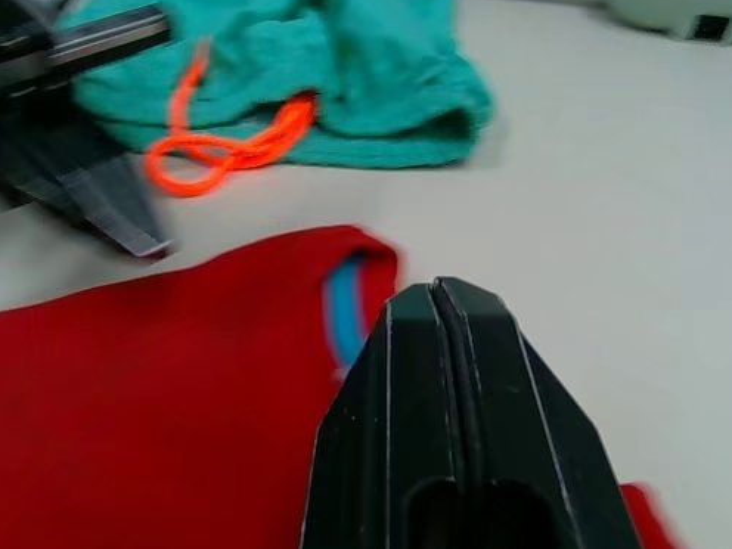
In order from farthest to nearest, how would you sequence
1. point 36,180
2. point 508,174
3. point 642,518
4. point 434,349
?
point 508,174
point 36,180
point 642,518
point 434,349

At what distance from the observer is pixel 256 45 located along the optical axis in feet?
1.01

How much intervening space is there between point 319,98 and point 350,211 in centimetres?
8.0

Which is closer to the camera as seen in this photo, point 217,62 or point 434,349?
point 434,349

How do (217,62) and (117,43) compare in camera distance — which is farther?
(217,62)

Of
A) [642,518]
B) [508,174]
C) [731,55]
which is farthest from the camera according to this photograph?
[731,55]

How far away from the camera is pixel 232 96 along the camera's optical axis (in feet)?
0.99

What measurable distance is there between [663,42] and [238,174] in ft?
1.34

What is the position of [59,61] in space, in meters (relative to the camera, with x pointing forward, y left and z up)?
(0.188, 0.097, 0.068)

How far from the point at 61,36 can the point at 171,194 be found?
8.5cm

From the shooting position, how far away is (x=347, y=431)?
0.06 metres

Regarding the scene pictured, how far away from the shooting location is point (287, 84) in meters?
0.30

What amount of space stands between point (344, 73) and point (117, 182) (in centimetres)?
14.5

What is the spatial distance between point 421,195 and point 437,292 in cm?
18.7

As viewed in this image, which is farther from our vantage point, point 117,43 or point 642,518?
point 117,43

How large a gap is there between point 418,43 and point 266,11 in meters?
0.11

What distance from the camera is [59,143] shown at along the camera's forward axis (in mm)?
199

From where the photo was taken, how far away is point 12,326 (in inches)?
7.39

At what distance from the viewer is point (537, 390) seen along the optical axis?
2.55 inches

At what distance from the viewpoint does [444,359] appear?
0.07m

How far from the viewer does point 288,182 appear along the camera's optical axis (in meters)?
0.28

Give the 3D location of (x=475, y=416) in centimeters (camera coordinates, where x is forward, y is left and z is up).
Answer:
(6.1, -1.2, -1.5)

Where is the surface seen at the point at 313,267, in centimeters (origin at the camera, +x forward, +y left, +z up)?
(19.8, 1.8, 0.2)
